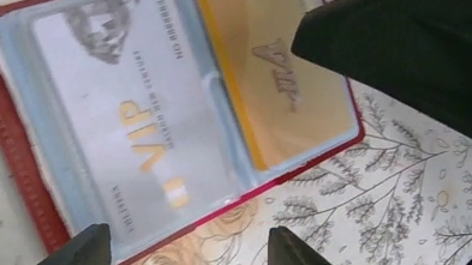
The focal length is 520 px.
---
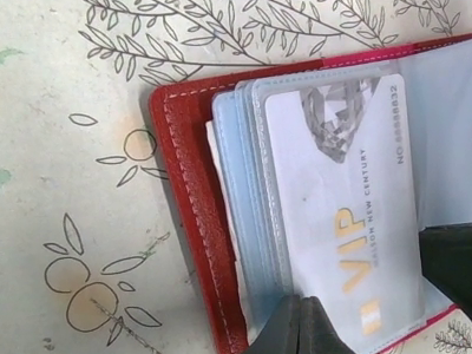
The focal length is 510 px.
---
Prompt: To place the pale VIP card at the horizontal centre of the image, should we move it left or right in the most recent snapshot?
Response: Left.

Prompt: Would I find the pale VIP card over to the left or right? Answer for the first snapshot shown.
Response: Left.

